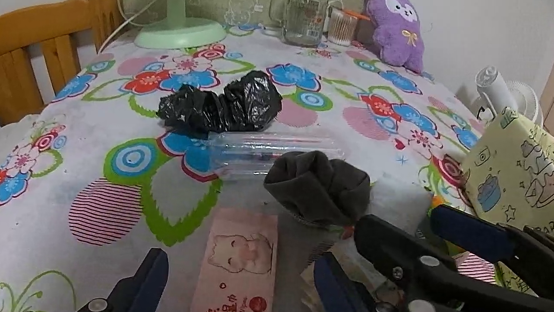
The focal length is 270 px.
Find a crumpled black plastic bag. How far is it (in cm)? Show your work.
Location: (223, 107)
Endpoints: (161, 120), (280, 96)
Span in pixels = sqrt((280 - 161)^2 + (120 - 96)^2) = 121 px
True span: about 10.4 cm
Depth = focal length * true span / span in pixels = 270 * 10.4 / 121 = 23.2 cm
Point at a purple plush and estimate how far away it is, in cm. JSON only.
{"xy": [398, 28], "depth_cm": 41.0}
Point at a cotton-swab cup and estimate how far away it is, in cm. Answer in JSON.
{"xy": [342, 26], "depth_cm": 46.1}
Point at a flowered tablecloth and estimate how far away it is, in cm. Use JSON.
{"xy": [33, 219], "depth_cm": 15.4}
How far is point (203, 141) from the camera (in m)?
0.221
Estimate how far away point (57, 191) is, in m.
0.174
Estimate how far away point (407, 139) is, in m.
0.255
